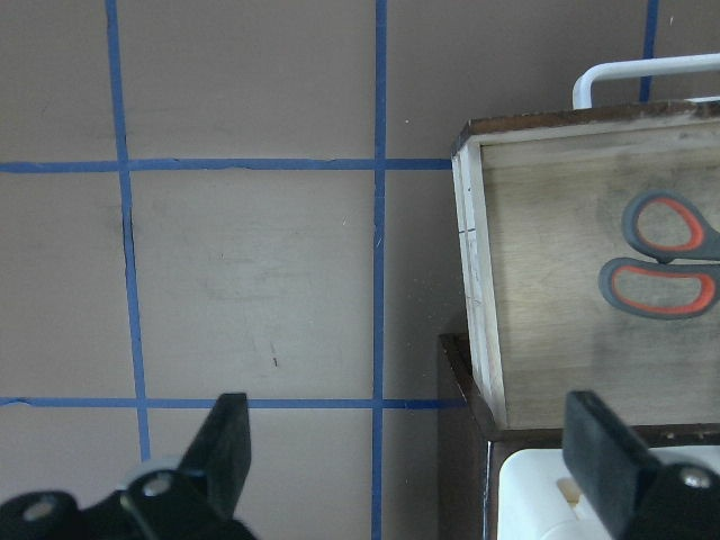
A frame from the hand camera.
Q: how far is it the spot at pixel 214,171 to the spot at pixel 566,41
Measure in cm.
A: About 34.1 cm.
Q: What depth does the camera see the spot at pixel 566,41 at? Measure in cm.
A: About 47.0 cm.
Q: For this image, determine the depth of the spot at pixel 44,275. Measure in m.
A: Looks like 0.509 m.
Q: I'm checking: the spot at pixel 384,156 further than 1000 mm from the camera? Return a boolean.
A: false
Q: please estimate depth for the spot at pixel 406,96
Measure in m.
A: It's roughly 0.479 m from the lens.
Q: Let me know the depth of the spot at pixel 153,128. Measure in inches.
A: It's roughly 19.1 in from the lens.
